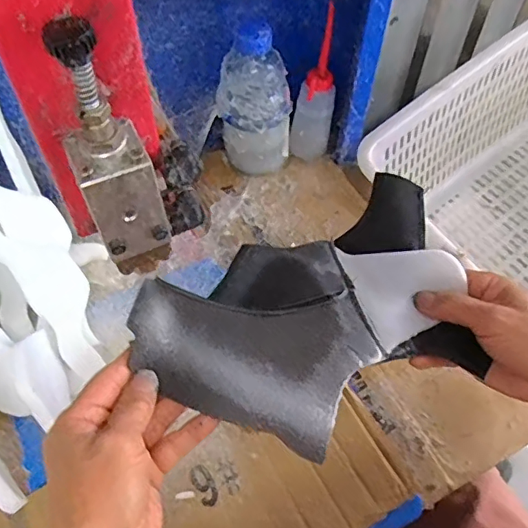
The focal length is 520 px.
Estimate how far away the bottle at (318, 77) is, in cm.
62.7
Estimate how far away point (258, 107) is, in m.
0.578
